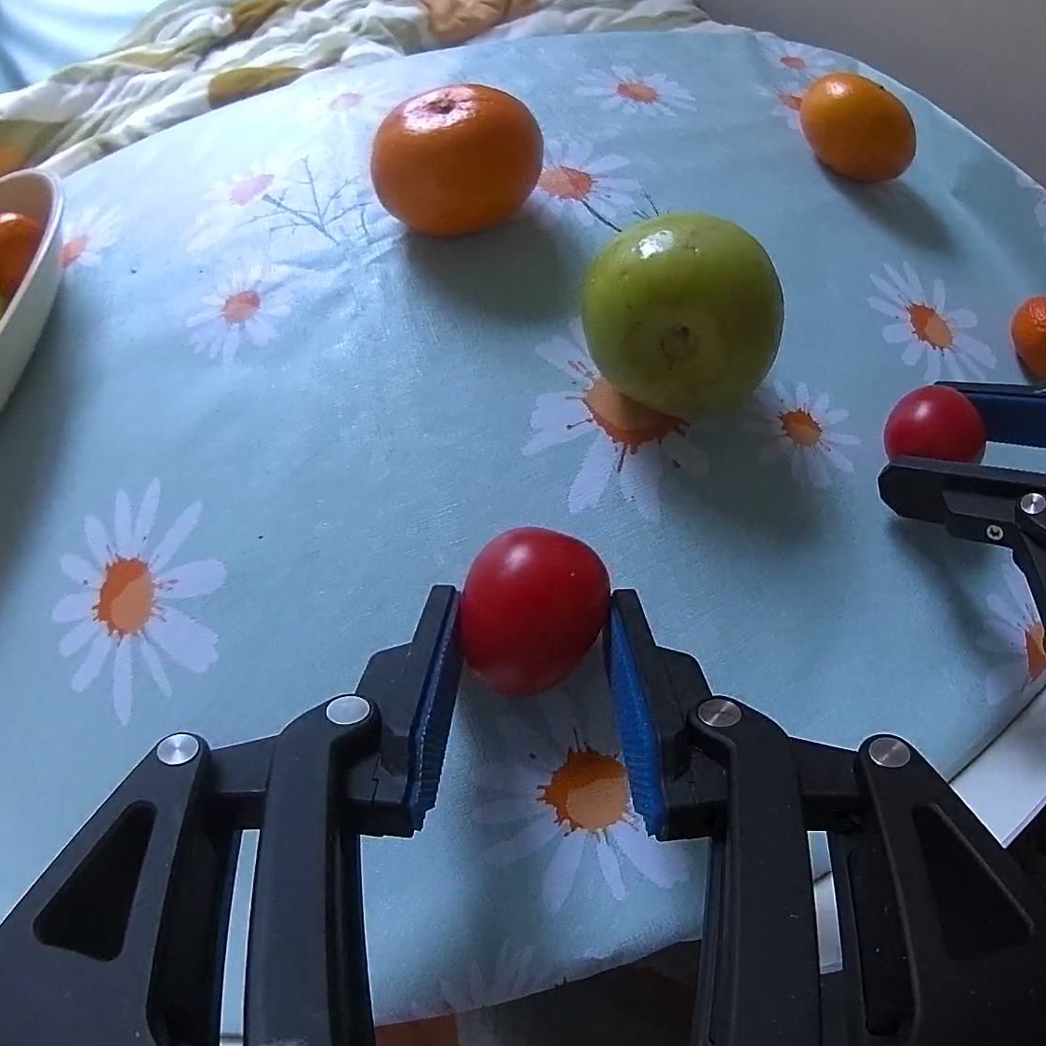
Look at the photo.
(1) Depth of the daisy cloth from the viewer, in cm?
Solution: 15.4 cm.
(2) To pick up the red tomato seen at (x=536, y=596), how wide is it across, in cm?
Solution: 2.8 cm.
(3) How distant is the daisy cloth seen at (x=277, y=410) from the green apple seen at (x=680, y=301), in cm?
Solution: 11.3 cm.
